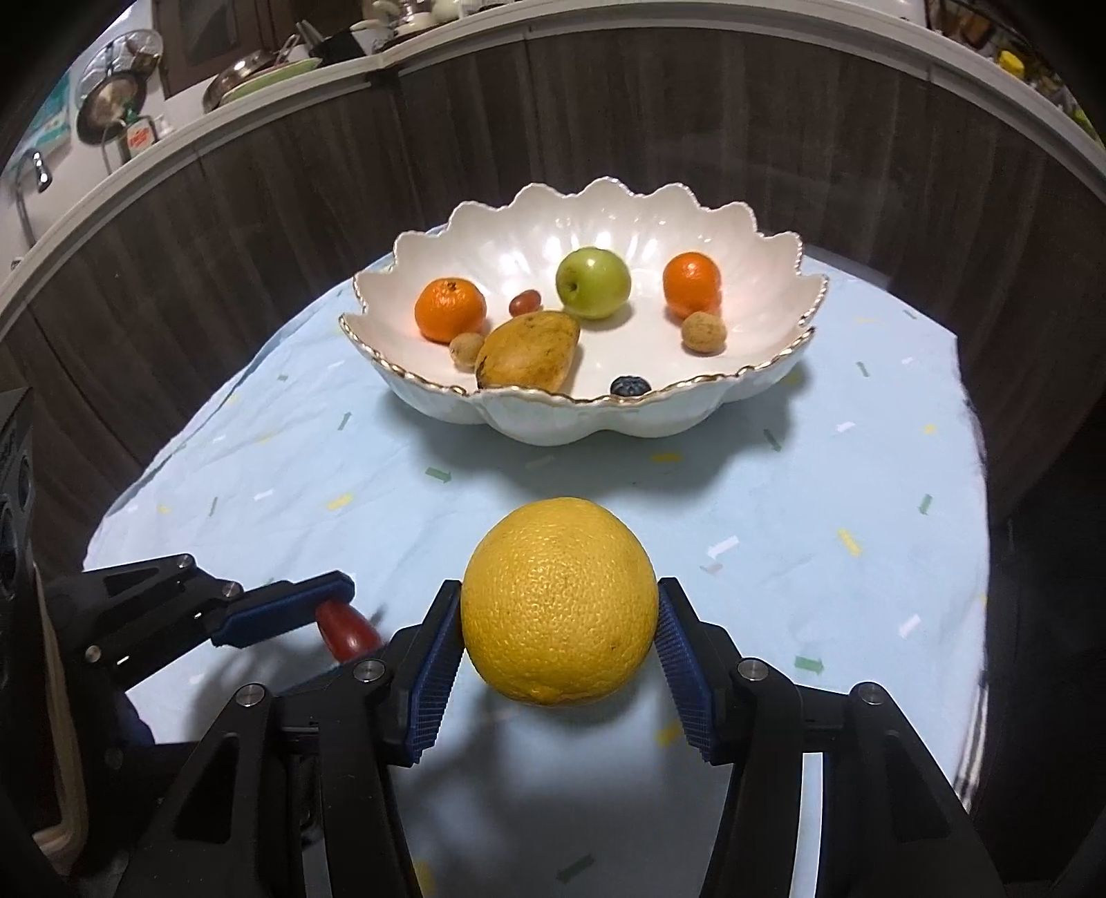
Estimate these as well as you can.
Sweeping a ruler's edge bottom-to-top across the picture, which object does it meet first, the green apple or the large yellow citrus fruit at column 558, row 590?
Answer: the large yellow citrus fruit
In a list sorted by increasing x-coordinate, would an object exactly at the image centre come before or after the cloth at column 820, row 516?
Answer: before
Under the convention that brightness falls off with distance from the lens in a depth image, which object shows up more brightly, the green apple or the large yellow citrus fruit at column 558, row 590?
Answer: the large yellow citrus fruit
